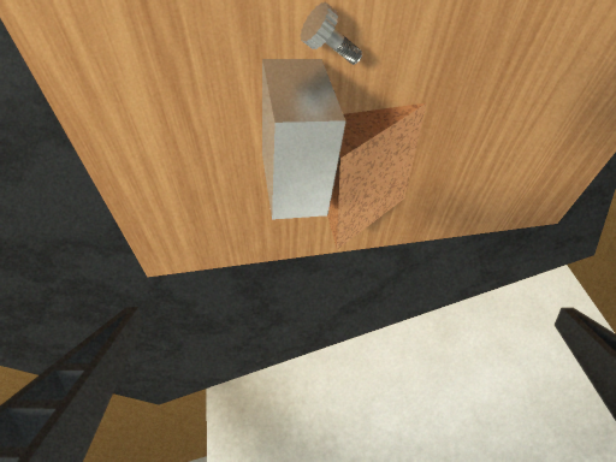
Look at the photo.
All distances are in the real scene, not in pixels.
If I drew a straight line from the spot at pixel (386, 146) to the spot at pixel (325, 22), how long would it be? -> 0.08 metres
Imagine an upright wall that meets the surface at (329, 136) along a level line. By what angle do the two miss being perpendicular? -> 0°
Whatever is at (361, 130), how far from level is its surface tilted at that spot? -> 90°
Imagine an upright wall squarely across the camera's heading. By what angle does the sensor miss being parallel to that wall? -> 38°
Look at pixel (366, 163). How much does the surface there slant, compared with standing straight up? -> 59°
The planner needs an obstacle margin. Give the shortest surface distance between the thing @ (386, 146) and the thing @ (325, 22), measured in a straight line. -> 0.04 metres
